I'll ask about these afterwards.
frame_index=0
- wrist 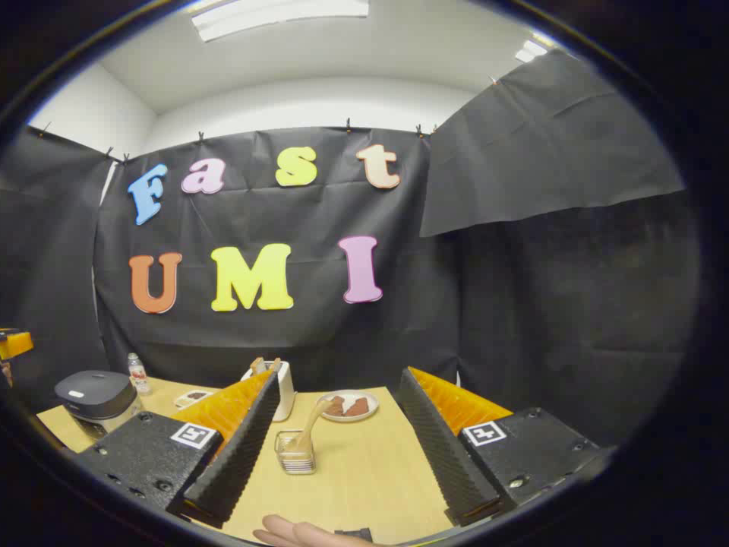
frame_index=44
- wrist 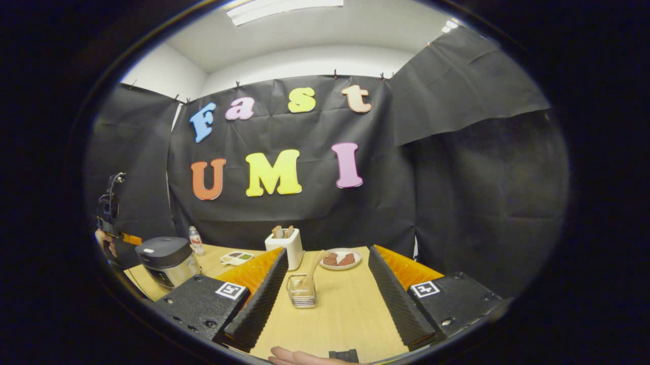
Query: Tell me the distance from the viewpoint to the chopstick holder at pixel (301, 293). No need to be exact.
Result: 14 inches.
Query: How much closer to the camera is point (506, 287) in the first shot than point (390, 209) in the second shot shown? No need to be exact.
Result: 7 inches.
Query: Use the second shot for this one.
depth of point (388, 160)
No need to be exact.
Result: 40 inches.
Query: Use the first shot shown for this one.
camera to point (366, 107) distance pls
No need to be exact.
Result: 54 inches.
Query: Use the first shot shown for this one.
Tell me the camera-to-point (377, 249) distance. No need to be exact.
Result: 42 inches.
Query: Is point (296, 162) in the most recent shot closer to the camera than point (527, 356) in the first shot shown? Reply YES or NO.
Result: NO.
